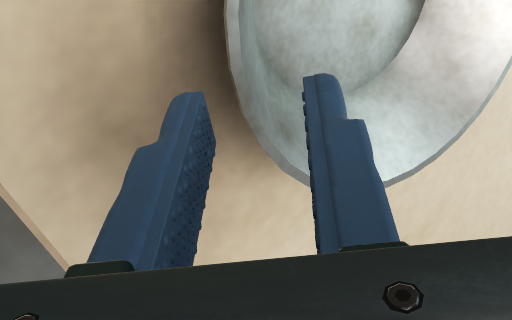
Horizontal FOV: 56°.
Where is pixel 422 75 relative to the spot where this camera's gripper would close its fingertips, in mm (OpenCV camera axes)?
(103, -37, 145)

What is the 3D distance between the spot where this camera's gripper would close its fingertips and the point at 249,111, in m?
0.05

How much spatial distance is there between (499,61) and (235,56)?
18.8 cm

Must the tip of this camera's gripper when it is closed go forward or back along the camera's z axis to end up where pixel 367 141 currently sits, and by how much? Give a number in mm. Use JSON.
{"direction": "back", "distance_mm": 43}

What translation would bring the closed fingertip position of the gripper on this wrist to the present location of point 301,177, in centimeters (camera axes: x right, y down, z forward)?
(2.1, 2.4, 7.9)

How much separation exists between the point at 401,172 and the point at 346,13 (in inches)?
3.74

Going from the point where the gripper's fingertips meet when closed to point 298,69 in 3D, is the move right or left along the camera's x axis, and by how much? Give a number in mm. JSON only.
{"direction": "right", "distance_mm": 23}

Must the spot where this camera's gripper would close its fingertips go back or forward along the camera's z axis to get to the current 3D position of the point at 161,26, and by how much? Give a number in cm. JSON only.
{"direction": "forward", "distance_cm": 6.3}

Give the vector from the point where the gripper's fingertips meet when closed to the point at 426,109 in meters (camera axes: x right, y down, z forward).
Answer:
(0.104, -0.015, 0.141)

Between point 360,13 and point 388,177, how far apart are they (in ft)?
0.31

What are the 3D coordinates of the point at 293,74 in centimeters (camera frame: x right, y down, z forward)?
(2.1, -4.7, 26.3)

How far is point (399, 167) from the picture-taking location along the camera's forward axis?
276 mm

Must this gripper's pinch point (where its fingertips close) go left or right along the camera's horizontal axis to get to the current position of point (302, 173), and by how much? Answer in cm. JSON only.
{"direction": "right", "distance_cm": 2.2}

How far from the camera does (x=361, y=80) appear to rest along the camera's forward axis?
29.3cm

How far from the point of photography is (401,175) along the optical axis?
275mm

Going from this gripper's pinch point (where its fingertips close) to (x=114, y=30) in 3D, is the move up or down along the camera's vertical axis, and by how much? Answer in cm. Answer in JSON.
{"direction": "up", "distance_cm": 4.0}

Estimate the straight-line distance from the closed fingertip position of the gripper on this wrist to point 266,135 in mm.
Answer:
56

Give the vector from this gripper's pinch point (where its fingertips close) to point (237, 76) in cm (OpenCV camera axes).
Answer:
(-0.8, -1.7, 3.5)

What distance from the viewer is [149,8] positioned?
20.8 cm

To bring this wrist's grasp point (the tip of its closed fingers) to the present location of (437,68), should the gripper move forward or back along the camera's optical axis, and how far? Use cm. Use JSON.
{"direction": "forward", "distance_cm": 14.4}
